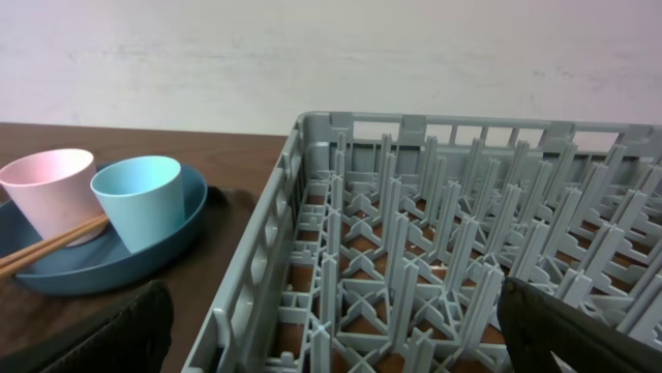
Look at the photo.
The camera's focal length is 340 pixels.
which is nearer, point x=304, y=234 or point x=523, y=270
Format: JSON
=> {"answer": "point x=523, y=270"}
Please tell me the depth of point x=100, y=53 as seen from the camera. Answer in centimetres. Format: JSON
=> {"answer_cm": 58}
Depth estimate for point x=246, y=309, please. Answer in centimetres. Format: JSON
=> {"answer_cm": 21}
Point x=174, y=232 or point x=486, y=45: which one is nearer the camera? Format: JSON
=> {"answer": "point x=174, y=232"}
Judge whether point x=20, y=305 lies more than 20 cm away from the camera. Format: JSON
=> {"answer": true}
